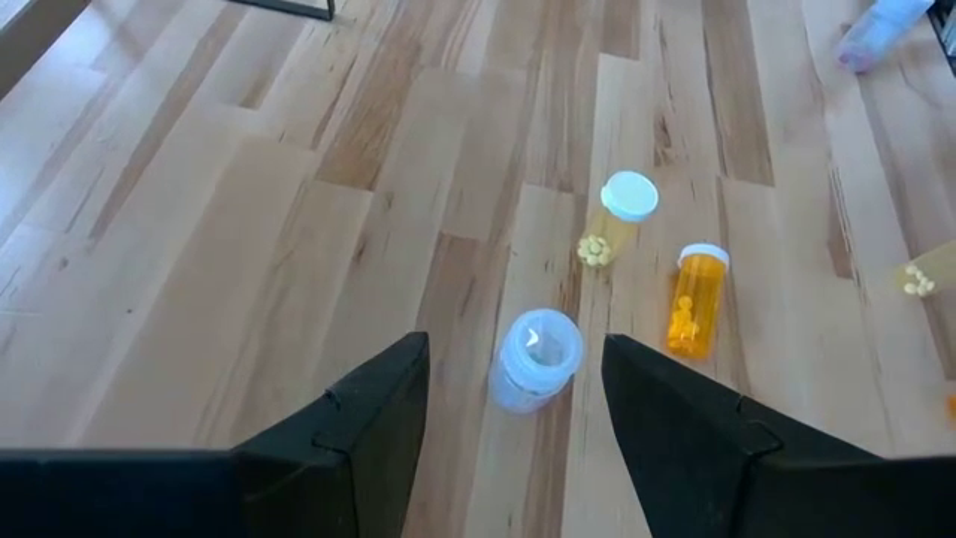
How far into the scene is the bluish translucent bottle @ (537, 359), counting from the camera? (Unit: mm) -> 203
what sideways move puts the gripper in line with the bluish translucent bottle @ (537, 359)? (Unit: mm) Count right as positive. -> 13
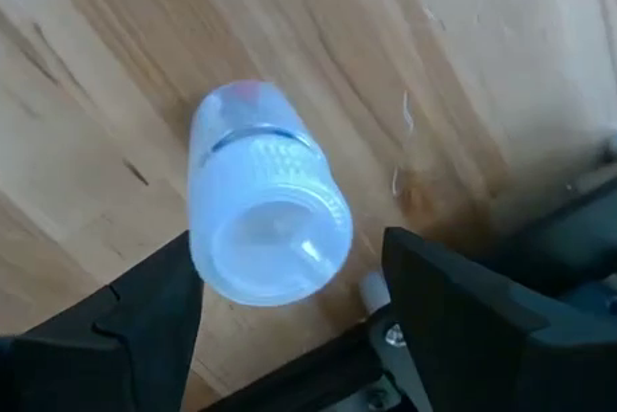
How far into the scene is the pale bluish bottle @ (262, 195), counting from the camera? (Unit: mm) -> 78
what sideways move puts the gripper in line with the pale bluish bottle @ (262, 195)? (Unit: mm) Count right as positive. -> -10
